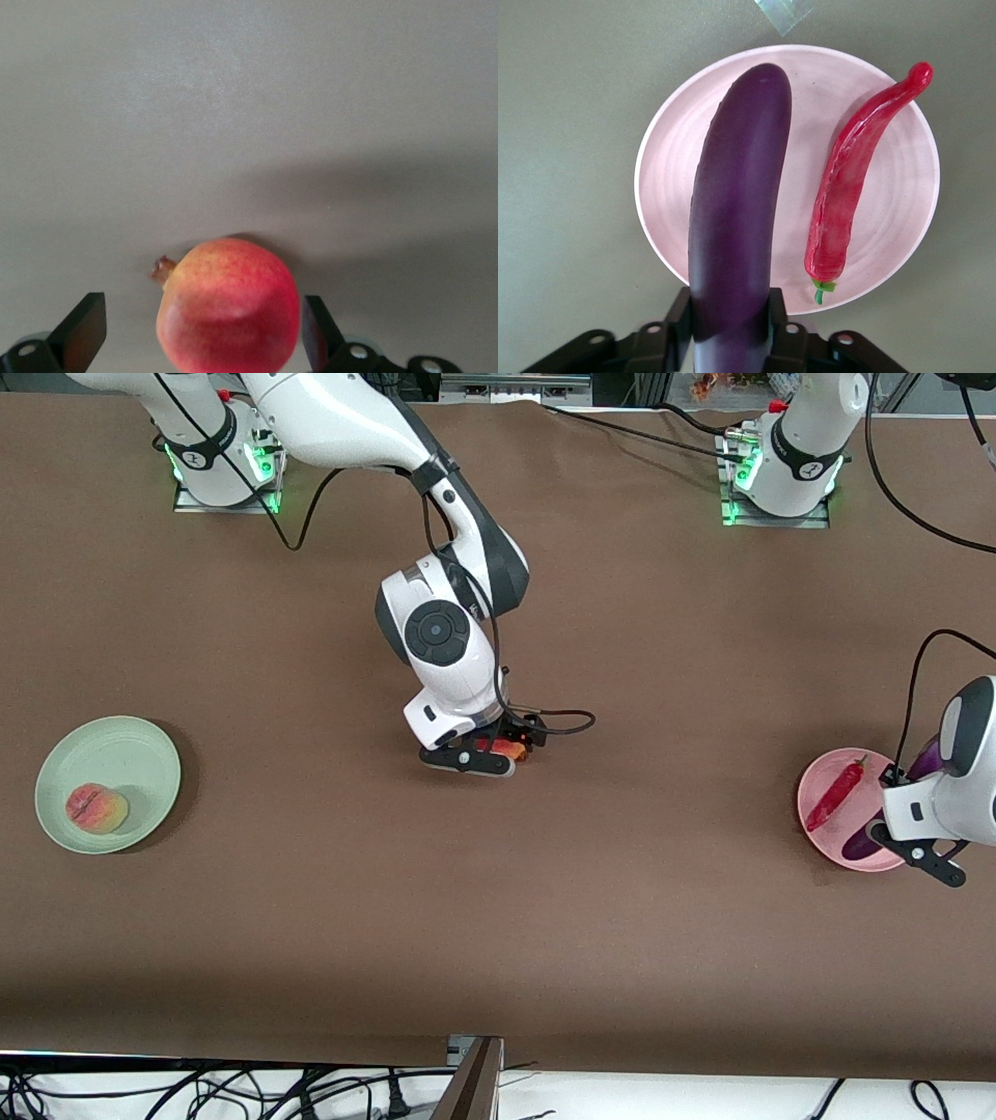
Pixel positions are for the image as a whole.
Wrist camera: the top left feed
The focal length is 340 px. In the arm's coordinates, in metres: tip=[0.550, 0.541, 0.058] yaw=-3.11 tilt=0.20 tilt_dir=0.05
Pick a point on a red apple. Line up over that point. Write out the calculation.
Red apple: at (228, 319)
Spot straight below the gripper: (207, 303)
Gap right in the image ≈ 0.011 m
Gap up in the image ≈ -0.006 m
Image right, in the arm's axes = (cos(yaw), sin(yaw)) = (cos(-3.11), sin(-3.11)) = (-1.000, -0.032)
Image up, in the arm's axes = (-sin(yaw), cos(yaw)) = (0.032, -1.000)
Move = gap right × image right + gap up × image up = 0.011 × (-1.000, -0.032) + (-0.006) × (0.032, -1.000) = (-0.011, 0.006) m
Target = tip + move = (0.550, 0.541) + (-0.011, 0.006) = (0.539, 0.547) m
Length of the move = √((-0.011)² + 0.006²) = 0.013 m
Already lined up (within 0.02 m)? 0.013 < 0.02, so yes
